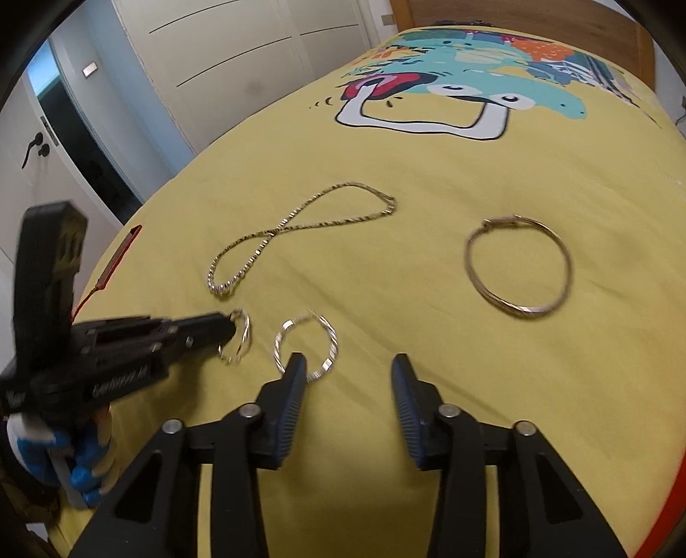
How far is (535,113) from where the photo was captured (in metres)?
0.205

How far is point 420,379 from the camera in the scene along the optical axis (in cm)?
11.5

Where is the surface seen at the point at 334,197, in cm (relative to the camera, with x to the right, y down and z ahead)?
(-1.1, -7.6, 20.2)

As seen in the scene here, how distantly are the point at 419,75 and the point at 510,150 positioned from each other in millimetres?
345

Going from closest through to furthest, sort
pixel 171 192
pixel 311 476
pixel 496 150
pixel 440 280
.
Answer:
pixel 311 476 < pixel 440 280 < pixel 496 150 < pixel 171 192

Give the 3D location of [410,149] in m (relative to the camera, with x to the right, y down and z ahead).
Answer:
(0.056, -0.130, 0.212)

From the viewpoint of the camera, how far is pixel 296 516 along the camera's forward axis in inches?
3.72

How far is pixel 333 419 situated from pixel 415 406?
0.052 meters

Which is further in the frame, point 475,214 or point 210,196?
point 210,196

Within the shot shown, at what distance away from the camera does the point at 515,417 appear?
9.0 cm

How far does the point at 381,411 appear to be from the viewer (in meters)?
0.113

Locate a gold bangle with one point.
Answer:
(521, 268)

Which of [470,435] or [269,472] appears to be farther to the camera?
[269,472]

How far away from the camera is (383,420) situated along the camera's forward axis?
111 millimetres

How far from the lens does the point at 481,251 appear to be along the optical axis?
13.8 cm

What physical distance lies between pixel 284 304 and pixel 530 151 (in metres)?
0.243

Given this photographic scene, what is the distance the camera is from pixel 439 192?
0.171 m

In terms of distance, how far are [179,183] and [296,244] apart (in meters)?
0.460
